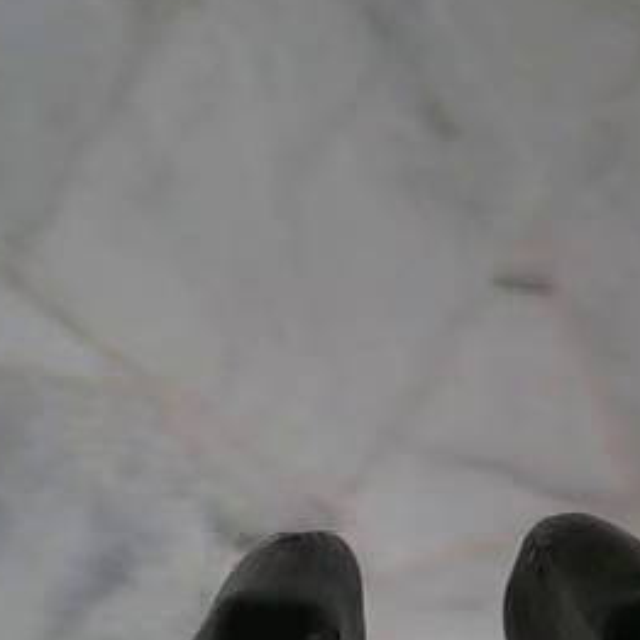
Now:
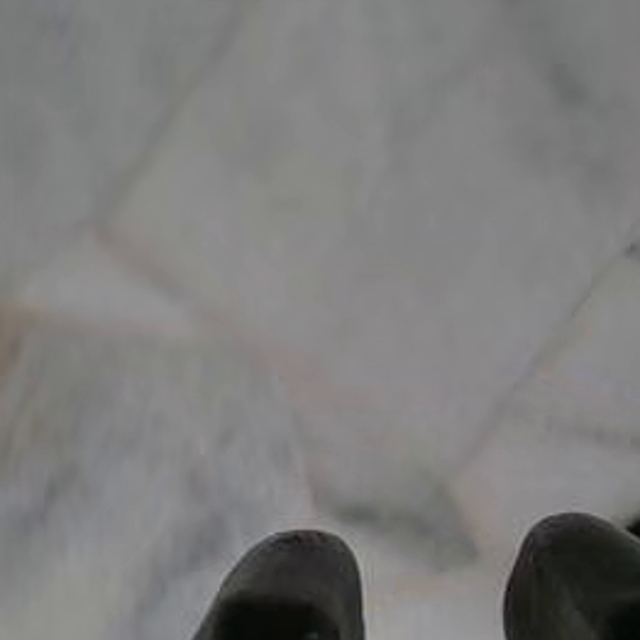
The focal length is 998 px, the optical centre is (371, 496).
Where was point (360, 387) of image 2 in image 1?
[253, 420]
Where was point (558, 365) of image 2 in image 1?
[436, 395]
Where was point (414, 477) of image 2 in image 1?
[304, 505]
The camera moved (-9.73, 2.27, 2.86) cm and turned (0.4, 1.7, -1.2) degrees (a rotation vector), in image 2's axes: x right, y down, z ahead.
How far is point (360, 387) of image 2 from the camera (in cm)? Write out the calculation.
Same point in image 1: (253, 420)
Lens distortion: small
Without the rotation = (253, 420) rotated by (-0.4, -1.7, 1.2) degrees = (224, 424)
Disparity in x = 224 - 360 = -136 px
Pixels from centre = 224 - 371 = -147 px
Depth = (focal length · move right - pixels from centre · move ahead) / disparity = (998 · (-9.73) - (-147) · 2.86) / (-136) = (-9710.54 - (-420.42)) / (-136) = -9290.12 / (-136) = 68.3 cm
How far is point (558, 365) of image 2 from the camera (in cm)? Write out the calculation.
Same point in image 1: (436, 395)
Lens distortion: small
Without the rotation = (436, 395) rotated by (-0.4, -1.7, 1.2) degrees = (408, 403)
Disparity in x = 408 - 558 = -150 px
Pixels from centre = 408 - 371 = 37 px
Depth = (focal length · move right - pixels from centre · move ahead) / disparity = (998 · (-9.73) - 37 · 2.86) / (-150) = (-9710.54 - 105.82) / (-150) = -9816.36 / (-150) = 65.4 cm
